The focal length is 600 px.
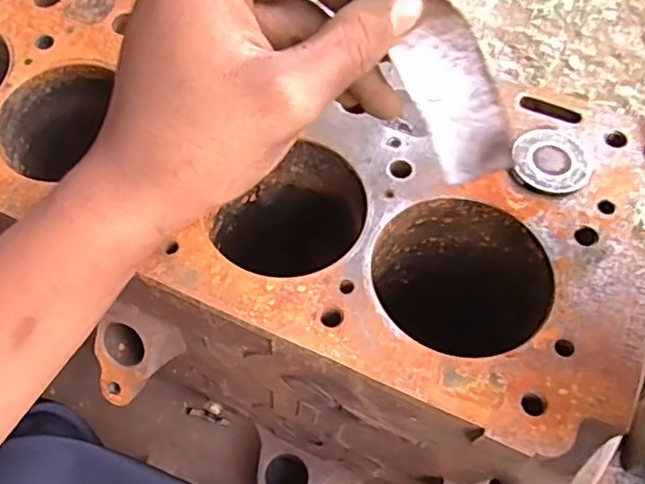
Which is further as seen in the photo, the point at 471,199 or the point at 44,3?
the point at 44,3

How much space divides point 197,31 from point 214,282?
115mm

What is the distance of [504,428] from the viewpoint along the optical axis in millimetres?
245

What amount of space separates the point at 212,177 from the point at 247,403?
240mm

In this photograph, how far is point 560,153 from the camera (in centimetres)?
30.7

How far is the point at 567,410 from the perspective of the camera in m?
0.250

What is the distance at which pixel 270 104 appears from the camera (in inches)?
7.65

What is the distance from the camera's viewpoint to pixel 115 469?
1.012ft

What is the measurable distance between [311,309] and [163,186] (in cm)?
9.4

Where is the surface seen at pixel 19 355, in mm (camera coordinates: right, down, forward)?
(-117, 44, 217)

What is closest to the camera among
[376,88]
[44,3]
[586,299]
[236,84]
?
[236,84]

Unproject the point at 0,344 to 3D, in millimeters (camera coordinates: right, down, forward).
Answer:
(-122, 39, 213)

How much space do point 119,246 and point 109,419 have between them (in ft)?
1.158

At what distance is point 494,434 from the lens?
24.4 cm

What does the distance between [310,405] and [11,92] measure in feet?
0.775

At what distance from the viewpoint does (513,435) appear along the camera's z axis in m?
0.244

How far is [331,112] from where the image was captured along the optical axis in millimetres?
316

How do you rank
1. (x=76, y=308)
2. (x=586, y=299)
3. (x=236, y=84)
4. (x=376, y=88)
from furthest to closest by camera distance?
(x=586, y=299), (x=376, y=88), (x=76, y=308), (x=236, y=84)

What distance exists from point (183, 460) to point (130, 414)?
6.2 cm

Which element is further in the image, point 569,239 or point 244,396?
point 244,396

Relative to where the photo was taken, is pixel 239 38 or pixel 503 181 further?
pixel 503 181

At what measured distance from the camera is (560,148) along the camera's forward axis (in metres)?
0.309

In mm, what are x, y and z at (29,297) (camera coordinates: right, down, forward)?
(-109, 20, 210)
